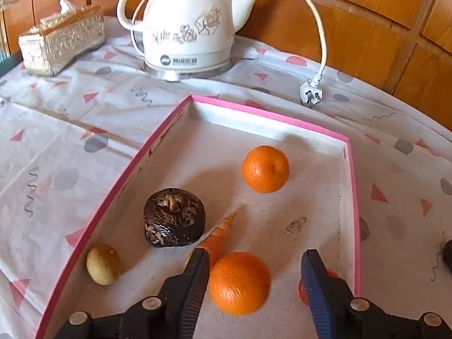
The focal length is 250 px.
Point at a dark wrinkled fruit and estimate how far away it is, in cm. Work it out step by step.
Position in the image: (175, 218)
Endpoints: (143, 219), (205, 214)
Apparent size = √((205 - 143)² + (219 - 214)²) = 62 px
Real size ≈ 4.4 cm
Depth = focal length · real size / apparent size = 250 · 4.4 / 62 = 17.7 cm
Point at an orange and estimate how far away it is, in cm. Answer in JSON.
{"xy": [240, 283], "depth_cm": 13.7}
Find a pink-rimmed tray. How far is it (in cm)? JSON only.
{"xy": [354, 198], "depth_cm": 20.6}
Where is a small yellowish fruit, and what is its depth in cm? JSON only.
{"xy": [104, 264], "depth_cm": 13.7}
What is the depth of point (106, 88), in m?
0.31
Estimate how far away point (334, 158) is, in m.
0.27
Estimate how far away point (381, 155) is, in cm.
30.2
